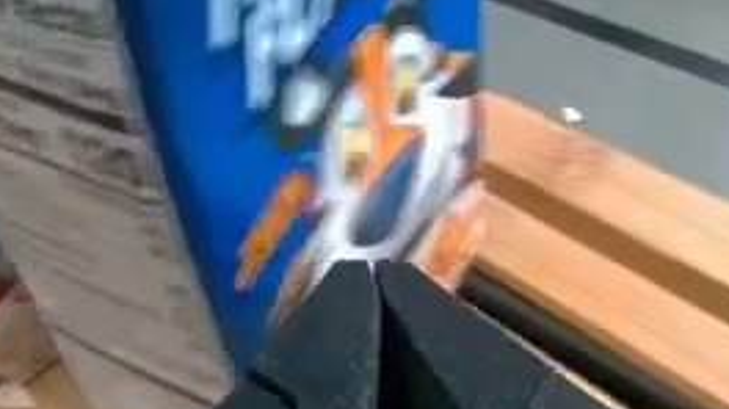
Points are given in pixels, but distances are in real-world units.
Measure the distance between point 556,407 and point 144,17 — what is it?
0.05 meters

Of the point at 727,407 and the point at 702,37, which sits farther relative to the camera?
the point at 702,37

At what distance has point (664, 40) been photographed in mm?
1870

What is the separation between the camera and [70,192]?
0.11 metres

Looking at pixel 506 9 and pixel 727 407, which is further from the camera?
pixel 506 9

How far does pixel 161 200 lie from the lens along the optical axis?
0.339ft

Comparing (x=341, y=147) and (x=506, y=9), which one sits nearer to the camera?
(x=341, y=147)

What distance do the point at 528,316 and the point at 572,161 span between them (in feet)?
0.14

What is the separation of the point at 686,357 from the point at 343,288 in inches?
3.61

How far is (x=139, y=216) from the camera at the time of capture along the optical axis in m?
0.11

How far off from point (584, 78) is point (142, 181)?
1.79 metres

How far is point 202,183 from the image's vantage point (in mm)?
103

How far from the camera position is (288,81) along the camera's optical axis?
0.11 m

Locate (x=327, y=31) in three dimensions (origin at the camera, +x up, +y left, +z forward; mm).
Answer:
(22, 5, 112)

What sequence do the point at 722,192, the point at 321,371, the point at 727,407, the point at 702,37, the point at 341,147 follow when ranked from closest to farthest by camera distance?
the point at 321,371, the point at 341,147, the point at 727,407, the point at 722,192, the point at 702,37

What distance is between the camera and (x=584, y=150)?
0.673 ft

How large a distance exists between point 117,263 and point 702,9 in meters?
2.01

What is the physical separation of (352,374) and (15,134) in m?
0.06

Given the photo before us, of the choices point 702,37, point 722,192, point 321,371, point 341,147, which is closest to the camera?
point 321,371

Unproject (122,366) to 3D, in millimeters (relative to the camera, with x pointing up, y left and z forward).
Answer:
(-25, 38, 138)

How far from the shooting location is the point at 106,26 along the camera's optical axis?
0.09 metres

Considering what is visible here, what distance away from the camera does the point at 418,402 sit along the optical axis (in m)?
0.08

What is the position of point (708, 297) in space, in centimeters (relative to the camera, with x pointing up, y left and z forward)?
(-1.7, -6.4, 17.4)
